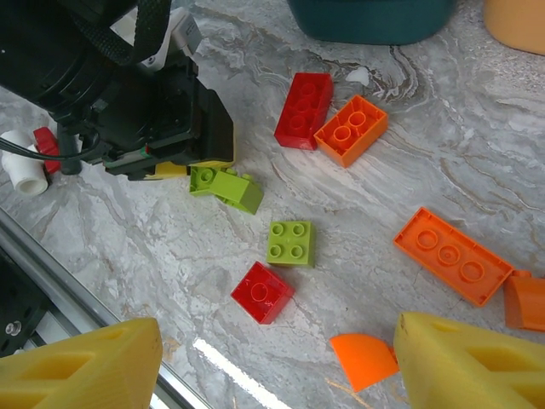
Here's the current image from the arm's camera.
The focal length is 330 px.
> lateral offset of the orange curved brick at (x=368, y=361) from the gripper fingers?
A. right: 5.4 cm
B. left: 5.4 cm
A. right: 5.4 cm
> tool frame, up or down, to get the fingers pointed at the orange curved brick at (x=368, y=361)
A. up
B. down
B. down
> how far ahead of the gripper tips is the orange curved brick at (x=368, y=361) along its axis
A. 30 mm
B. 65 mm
B. 65 mm
